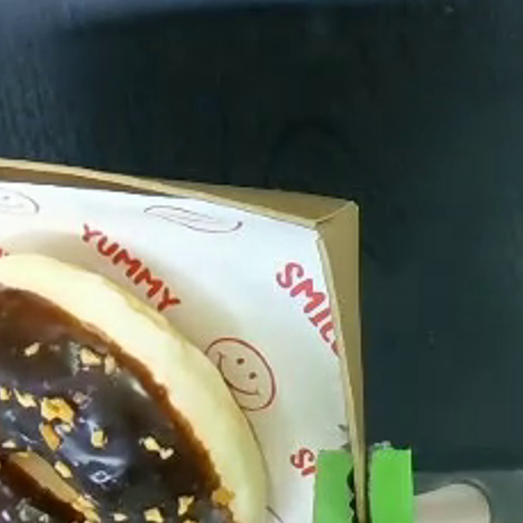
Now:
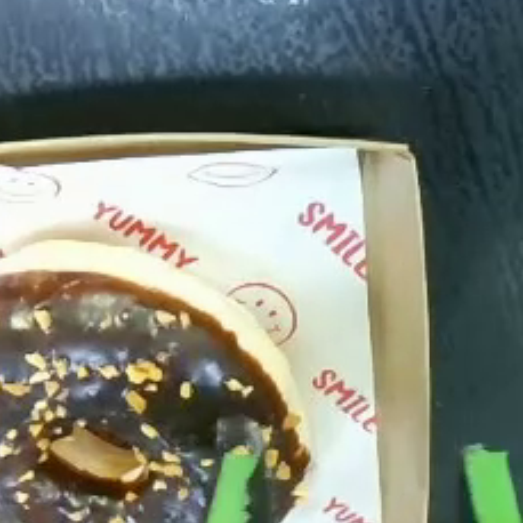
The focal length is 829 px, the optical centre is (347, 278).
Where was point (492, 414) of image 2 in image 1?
[472, 353]
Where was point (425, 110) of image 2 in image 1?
[423, 122]
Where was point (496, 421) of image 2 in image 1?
[476, 358]
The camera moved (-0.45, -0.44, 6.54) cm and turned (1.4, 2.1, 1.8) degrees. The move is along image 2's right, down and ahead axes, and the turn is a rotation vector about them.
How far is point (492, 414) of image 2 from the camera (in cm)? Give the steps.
Same point in image 1: (472, 353)
Lens distortion: small
Without the rotation = (472, 353) rotated by (-1.4, -2.1, -1.8) degrees = (444, 370)
Shift in x = 444 - 492 = -48 px
Pixels from centre = 444 - 347 = 97 px
Depth = (focal length · move right - pixels from centre · move ahead) / shift = (829 · (-0.45) - 97 · 6.54) / (-48) = (-373.05 - 634.38) / (-48) = -1007.43 / (-48) = 21.0 cm
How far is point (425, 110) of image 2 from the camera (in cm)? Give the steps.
Same point in image 1: (423, 122)
Lens distortion: small
Without the rotation = (423, 122) rotated by (-1.4, -2.1, -1.8) degrees = (388, 141)
Shift in x = 388 - 425 = -37 px
Pixels from centre = 388 - 347 = 41 px
Depth = (focal length · move right - pixels from centre · move ahead) / shift = (829 · (-0.45) - 41 · 6.54) / (-37) = (-373.05 - 268.14) / (-37) = -641.19 / (-37) = 17.3 cm
